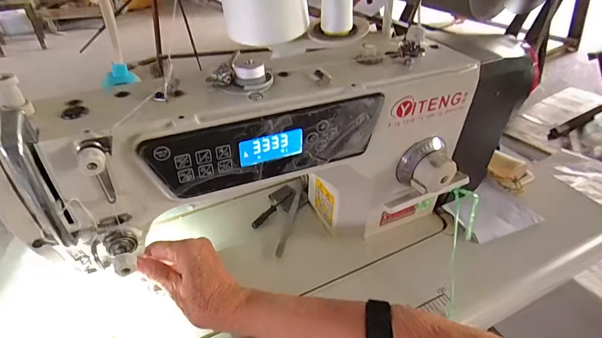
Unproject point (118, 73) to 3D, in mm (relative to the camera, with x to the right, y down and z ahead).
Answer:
(-169, -89, 326)

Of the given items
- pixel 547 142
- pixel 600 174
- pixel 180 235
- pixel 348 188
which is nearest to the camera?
pixel 348 188

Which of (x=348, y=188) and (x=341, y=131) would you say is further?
(x=348, y=188)

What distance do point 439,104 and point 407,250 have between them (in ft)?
0.59

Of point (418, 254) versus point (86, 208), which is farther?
point (418, 254)

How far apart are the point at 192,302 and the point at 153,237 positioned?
14.2 centimetres

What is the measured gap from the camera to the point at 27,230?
0.25 m

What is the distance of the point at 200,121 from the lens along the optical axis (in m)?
0.26

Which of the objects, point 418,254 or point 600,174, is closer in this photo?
point 418,254

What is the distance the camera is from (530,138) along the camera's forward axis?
1092mm

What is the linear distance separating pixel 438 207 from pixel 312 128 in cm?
26.4

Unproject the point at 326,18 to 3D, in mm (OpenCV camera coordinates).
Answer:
(46, -272, 647)

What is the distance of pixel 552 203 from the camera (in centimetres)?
54.9

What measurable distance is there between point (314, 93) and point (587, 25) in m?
1.82

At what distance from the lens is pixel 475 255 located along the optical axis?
0.45 meters

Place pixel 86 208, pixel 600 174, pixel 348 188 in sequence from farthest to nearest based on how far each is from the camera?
pixel 600 174 → pixel 348 188 → pixel 86 208

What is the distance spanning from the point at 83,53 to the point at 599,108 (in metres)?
2.09

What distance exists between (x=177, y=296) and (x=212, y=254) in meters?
0.05

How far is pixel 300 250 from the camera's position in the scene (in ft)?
1.44

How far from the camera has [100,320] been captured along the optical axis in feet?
1.12

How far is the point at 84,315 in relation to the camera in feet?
1.10

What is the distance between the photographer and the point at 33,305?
314mm

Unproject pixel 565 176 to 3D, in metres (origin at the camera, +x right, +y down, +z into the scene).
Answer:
(0.610, 0.017, 0.844)
